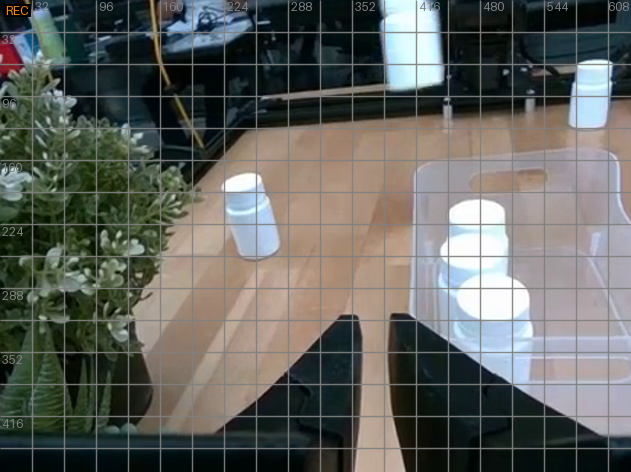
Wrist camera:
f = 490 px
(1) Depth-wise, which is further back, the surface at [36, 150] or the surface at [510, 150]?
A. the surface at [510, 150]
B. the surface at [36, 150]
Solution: A
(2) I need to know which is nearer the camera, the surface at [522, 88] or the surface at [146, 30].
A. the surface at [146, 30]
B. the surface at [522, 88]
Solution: B
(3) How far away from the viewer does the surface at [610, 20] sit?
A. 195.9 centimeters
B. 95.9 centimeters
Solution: B
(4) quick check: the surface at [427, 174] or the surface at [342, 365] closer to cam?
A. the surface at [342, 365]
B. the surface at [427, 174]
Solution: A
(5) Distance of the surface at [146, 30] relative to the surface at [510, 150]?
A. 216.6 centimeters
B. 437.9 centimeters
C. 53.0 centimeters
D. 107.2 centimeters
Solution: A
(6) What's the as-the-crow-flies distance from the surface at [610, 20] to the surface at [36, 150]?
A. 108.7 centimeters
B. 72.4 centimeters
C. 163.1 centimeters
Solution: A
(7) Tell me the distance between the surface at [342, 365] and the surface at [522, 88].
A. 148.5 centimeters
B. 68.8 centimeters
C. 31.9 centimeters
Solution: B
